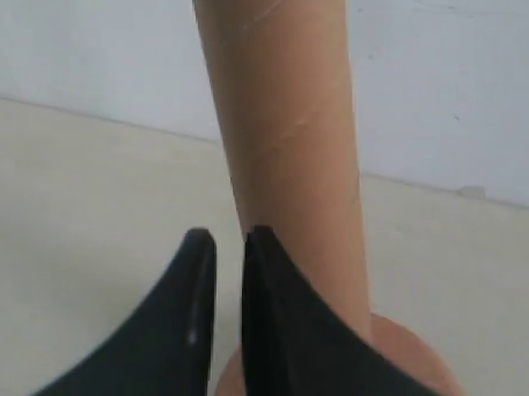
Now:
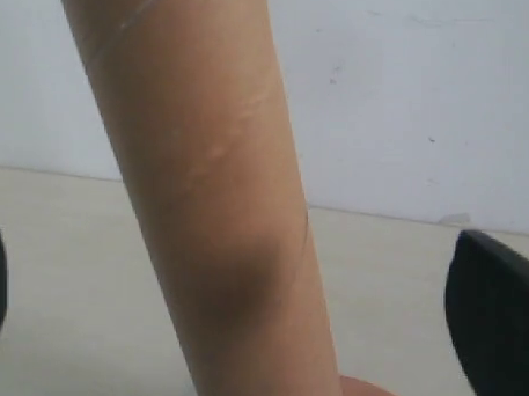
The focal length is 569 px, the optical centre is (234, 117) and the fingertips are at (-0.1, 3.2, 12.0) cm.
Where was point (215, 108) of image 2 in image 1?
[304, 86]
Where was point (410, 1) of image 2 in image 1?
out of view
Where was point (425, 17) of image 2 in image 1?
[456, 7]
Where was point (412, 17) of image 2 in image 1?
[445, 6]
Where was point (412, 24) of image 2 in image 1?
[445, 13]
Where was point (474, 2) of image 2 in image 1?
out of view
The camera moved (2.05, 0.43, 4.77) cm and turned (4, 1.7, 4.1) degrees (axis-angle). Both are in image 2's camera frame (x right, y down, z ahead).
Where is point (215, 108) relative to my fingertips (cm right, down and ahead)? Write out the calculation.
Same point in image 1: (304, 86)
Lens distortion: small
Without the rotation = (304, 86) rotated by (-4, -1.7, -4.1) degrees = (286, 121)
Shift in x = 286 − 215 = 71 px
Pixels from centre = 286 − 234 = 52 px
Depth = (focal length × move right − pixels from centre × move ahead) ÷ shift = (569 × 2.05 − 52 × 4.77) ÷ 71 = (1166.45 − 248.04) ÷ 71 = 918.41 ÷ 71 = 12.9 cm
Right of the camera = (x − centre x) × depth ÷ focal length = (215 − 234) × 12.9 ÷ 569 = -0.4 cm
Down from the camera = (y − centre y) × depth ÷ focal length = (108 − 117) × 12.9 ÷ 569 = -0.2 cm
From the fingertips = (right, down, depth) − fingertips = (-0.4, -0.2, 12.9) − (-0.1, 3.2, 12.0) = (-0.3, -3.4, 0.9) cm
Would closing now pinch that exact spot? no
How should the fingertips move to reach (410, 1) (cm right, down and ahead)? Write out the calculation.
Same point in image 1: out of view, so can't triangulate
Depth ≈ 34.5 cm
Right of the camera = (x − centre x) × depth ÷ focal length = (410 − 234) × 34.5 ÷ 569 = 10.7 cm
Down from the camera = (y − centre y) × depth ÷ focal length = (1 − 117) × 34.5 ÷ 569 = -7.0 cm
From the fingertips = (right, down, depth) − fingertips = (10.7, -7.0, 34.5) − (-0.1, 3.2, 12.0) = (10.8, -10.2, 22.5) cm
Would closing now pinch that exact spot? no
